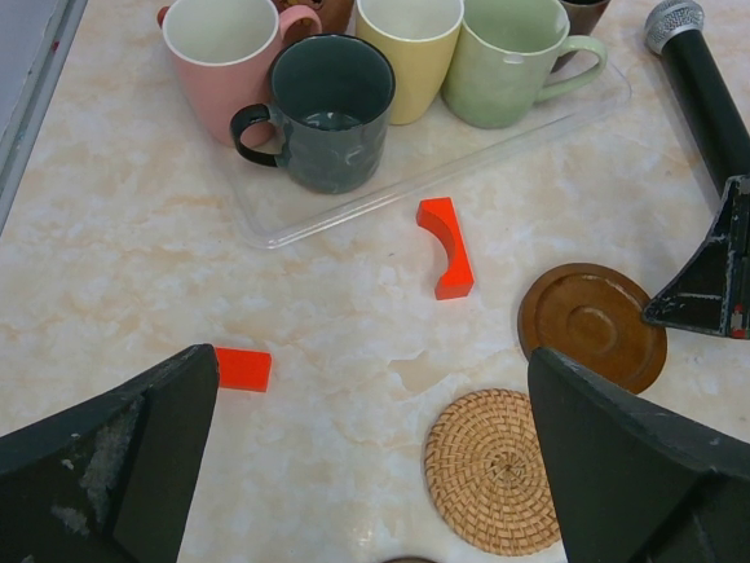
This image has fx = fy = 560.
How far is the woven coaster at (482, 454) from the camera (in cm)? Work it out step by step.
True span ≈ 10.3 cm
Opposite edges: (466, 395), (504, 554)
Span in the image = √((504 - 466)² + (554 - 395)²) = 163 px
Depth = focal length · true span / span in the image = 560 · 10.3 / 163 = 35.4 cm
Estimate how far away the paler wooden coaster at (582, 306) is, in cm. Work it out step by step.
True span ≈ 11.0 cm
Opposite edges: (525, 297), (666, 347)
Span in the image = √((666 - 525)² + (347 - 297)²) = 150 px
Depth = focal length · true span / span in the image = 560 · 11.0 / 150 = 41.1 cm
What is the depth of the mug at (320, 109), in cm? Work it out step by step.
True span ≈ 11.1 cm
Opposite edges: (290, 174), (354, 38)
Span in the image = √((354 - 290)² + (174 - 38)²) = 150 px
Depth = focal length · true span / span in the image = 560 · 11.1 / 150 = 41.4 cm
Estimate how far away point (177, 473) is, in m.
0.12
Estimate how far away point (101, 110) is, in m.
0.48
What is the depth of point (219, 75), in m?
0.38
